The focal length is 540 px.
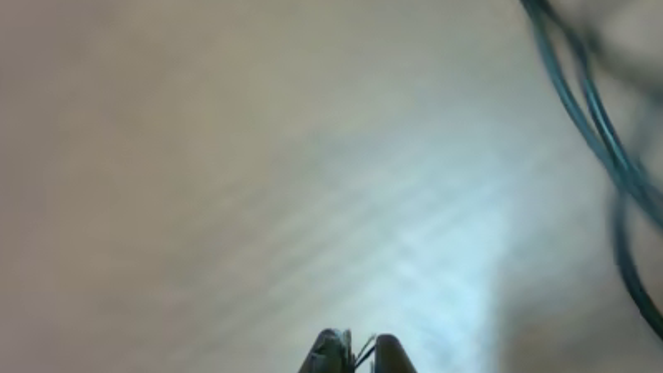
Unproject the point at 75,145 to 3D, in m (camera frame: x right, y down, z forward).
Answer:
(-0.122, -0.020, 0.266)

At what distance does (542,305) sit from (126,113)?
0.198 metres

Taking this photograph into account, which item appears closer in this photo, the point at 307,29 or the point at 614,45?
the point at 614,45

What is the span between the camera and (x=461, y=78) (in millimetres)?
198

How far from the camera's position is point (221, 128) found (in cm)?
23.6

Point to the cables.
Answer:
(592, 116)

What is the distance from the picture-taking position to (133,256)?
247mm

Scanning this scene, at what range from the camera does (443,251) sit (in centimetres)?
19.5

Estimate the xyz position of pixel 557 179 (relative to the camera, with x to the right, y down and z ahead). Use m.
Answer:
(0.079, -0.002, 0.182)

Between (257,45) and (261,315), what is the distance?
113 millimetres

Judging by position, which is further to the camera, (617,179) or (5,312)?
(5,312)

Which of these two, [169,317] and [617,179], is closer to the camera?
[617,179]

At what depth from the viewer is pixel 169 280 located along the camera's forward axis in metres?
0.239

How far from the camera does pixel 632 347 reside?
0.556 feet

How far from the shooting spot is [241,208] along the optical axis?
228 mm

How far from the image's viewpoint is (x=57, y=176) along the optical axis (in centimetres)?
26.8

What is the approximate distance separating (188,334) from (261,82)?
11.0 centimetres

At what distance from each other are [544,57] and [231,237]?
0.143 metres
